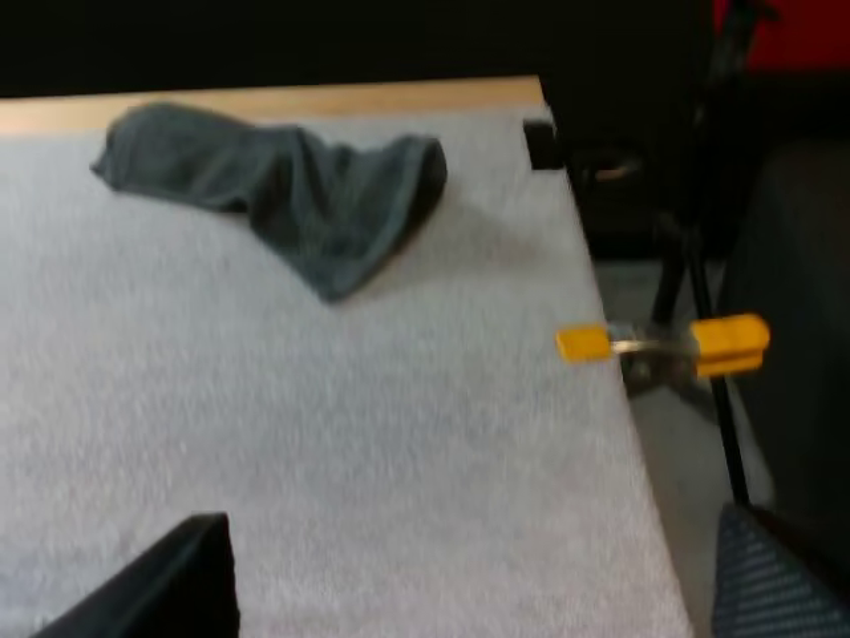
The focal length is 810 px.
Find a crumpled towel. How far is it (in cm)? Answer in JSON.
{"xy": [294, 180], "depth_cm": 59.1}
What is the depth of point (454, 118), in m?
0.687
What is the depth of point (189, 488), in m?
0.459
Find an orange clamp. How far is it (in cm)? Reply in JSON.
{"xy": [664, 340], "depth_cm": 54.3}
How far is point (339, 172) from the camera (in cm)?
59.8
